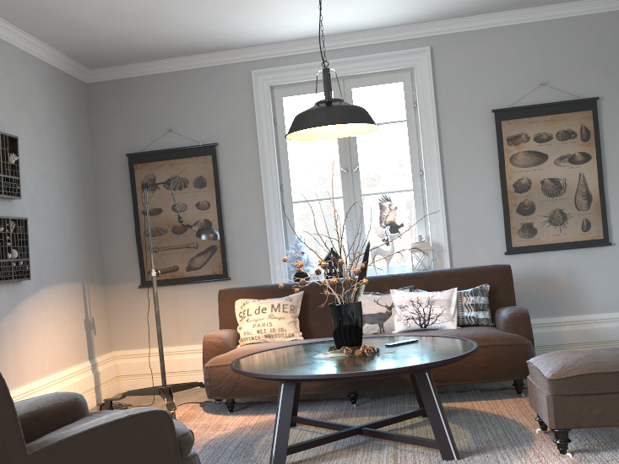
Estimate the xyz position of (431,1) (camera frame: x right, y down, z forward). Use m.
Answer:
(0.87, -1.64, 5.45)

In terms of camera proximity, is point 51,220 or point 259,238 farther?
point 259,238

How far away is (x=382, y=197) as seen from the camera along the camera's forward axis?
6106 mm

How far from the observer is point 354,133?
4204mm

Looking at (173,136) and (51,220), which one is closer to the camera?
(51,220)

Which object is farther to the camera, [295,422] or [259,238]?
[259,238]

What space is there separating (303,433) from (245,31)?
10.0 feet

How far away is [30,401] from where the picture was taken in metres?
3.00

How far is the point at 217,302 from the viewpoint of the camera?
6.20 meters

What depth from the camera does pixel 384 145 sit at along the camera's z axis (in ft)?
20.0

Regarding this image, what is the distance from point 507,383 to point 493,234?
4.14 ft

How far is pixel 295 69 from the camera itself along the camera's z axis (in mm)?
6130

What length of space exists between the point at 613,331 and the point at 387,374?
3.14 metres

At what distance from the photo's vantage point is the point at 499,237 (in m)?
5.96

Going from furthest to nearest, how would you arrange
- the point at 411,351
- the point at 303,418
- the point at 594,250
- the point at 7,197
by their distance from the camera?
the point at 594,250
the point at 7,197
the point at 303,418
the point at 411,351

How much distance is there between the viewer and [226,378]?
15.8 feet

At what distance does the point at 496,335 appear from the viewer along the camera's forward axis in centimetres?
471

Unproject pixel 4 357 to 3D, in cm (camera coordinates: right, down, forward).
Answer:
(-189, 78, 454)

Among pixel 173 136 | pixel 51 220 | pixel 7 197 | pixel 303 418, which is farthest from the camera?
pixel 173 136

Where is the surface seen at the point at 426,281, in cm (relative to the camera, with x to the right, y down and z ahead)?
(84, 36, 541)

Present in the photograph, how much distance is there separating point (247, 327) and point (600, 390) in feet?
8.58

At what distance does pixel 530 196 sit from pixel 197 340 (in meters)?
2.92

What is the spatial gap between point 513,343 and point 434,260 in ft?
4.71
